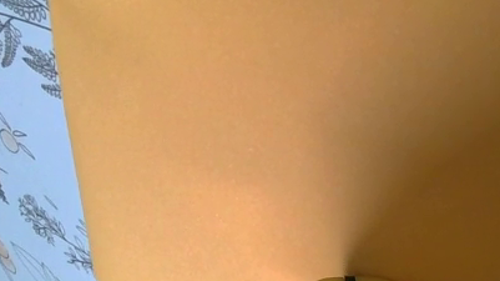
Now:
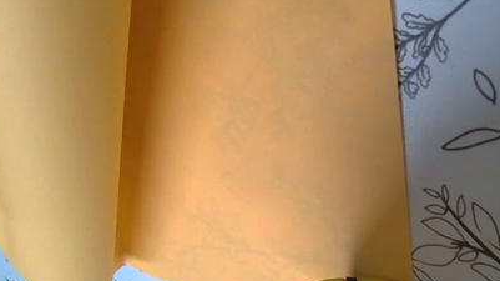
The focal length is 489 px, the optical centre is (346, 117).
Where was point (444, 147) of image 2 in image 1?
out of view
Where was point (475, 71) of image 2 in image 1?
out of view
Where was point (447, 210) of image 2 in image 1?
out of view
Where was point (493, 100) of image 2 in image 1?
out of view
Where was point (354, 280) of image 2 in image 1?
on the gripper
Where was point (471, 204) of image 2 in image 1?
out of view
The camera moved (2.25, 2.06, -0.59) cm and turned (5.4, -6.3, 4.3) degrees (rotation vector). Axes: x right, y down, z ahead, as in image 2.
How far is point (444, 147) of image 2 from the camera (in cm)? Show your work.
In image 1: out of view, so can't triangulate
Depth by eye ≈ 7.2 cm
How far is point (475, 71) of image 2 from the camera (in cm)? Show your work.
In image 1: out of view, so can't triangulate
Depth by eye ≈ 6.5 cm
